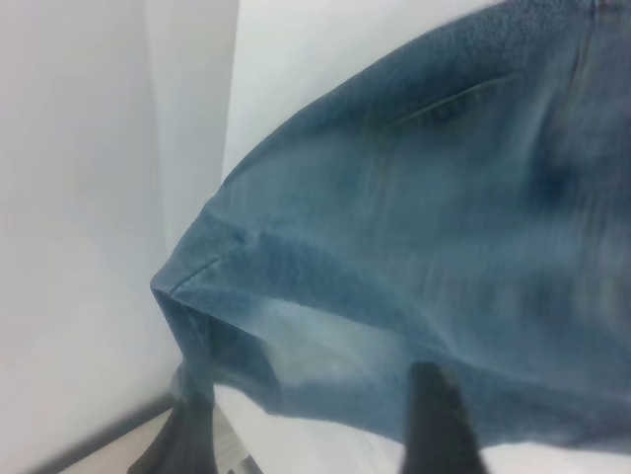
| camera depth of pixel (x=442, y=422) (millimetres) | 97 |
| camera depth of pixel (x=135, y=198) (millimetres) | 616 |
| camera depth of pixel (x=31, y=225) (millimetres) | 554 |
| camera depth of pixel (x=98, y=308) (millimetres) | 708 |
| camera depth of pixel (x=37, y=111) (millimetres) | 478 |
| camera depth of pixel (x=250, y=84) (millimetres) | 411 |
